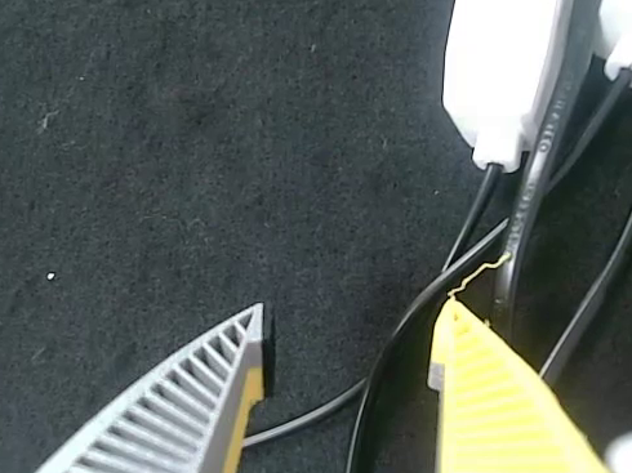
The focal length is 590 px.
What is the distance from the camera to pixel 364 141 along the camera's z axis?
0.517 feet

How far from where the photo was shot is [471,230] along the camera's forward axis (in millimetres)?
143

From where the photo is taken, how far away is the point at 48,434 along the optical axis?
169 mm

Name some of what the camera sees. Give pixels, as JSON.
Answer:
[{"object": "black cables", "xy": [519, 254]}]

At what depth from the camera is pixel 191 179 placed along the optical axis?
17.0 cm

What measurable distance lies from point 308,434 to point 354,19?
0.369 feet

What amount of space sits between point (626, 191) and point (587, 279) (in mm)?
22

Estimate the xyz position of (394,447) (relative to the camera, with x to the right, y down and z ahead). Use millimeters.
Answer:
(19, 51, 142)

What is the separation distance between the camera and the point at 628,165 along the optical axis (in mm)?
138

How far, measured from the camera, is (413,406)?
0.14 m

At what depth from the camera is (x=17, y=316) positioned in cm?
18.0

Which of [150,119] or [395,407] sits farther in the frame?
[150,119]

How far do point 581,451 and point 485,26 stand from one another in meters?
0.09

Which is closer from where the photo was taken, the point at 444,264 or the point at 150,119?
the point at 444,264

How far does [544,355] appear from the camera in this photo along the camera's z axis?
0.448 feet

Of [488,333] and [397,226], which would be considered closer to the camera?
[488,333]

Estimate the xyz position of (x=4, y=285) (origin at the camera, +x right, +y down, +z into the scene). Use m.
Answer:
(-0.098, 0.015, 0.183)

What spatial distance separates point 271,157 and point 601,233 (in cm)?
8.5
